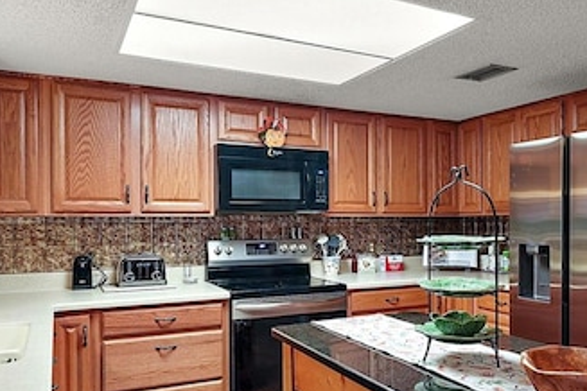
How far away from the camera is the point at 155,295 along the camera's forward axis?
318cm

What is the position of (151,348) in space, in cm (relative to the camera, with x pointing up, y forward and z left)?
(-83, 309, 75)

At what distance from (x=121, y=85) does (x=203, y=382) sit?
1762 millimetres

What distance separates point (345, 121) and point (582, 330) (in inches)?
83.0

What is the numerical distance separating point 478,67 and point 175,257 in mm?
2232

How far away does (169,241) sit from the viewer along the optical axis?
377 centimetres

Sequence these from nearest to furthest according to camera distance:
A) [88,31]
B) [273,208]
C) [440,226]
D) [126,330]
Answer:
[88,31]
[126,330]
[273,208]
[440,226]

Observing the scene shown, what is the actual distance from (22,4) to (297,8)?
0.99 m

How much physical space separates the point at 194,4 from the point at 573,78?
208 cm

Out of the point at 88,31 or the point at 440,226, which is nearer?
the point at 88,31

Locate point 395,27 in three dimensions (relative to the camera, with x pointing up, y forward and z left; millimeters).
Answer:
(715, 2400, -445)

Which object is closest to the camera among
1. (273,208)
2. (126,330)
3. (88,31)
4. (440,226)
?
(88,31)

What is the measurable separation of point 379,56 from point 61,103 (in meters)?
1.77

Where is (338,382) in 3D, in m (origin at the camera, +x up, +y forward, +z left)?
(-0.58, 1.71, -0.14)

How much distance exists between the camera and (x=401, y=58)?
9.04 ft

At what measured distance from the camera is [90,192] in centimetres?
333

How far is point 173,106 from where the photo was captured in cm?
352

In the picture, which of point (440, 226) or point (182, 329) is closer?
point (182, 329)

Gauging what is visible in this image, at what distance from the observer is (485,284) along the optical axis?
1481mm

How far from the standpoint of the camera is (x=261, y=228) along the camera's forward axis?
4.01m

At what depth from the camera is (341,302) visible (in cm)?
349

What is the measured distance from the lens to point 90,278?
3477 mm

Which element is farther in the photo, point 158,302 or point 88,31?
point 158,302
